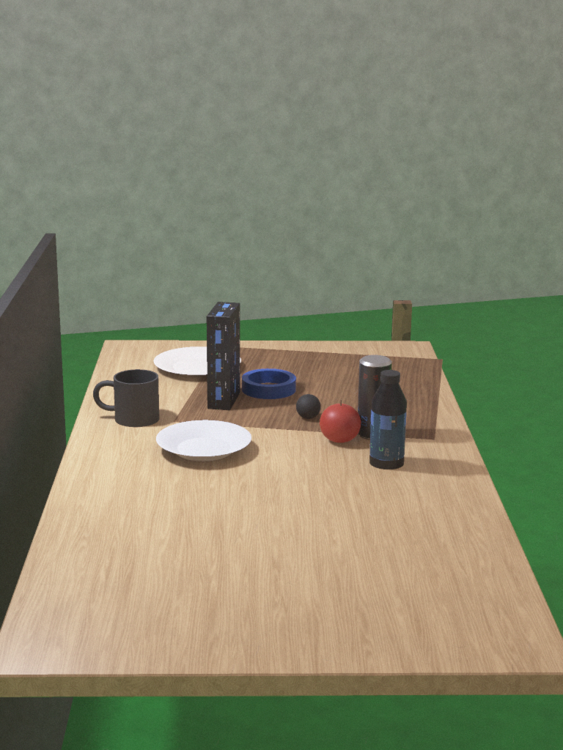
the plate @ (203, 439) distance from viewpoint = 6.7 feet.
distance camera to the box @ (223, 355) = 7.0 feet.
measured depth of the ball @ (308, 406) = 6.9 feet.
farther from viewpoint point (410, 507) vs point (267, 192) = Point (267, 192).
less depth (point (435, 712) vs point (224, 457)) = Point (224, 457).
closest between point (285, 496) and point (545, 347) = Point (285, 496).
Distance (the ball @ (308, 406), point (224, 457)) = 0.7 feet.
range to point (218, 354) = 7.0 feet.
